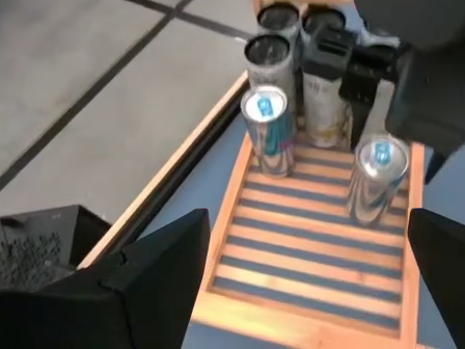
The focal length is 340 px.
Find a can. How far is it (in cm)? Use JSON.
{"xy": [267, 115], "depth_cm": 37.0}
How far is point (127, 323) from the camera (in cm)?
6.1
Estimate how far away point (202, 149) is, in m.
0.51
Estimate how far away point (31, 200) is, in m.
1.54
